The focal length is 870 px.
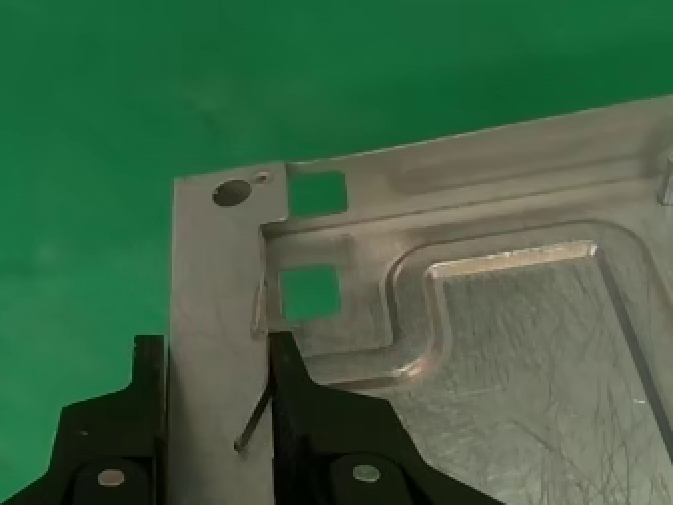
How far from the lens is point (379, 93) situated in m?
0.316

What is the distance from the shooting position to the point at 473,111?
0.303 metres

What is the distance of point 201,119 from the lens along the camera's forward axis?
328mm

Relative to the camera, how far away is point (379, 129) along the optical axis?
30.7cm

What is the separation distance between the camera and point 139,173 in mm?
321

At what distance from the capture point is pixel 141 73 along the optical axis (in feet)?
1.143

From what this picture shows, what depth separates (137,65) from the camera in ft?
1.152
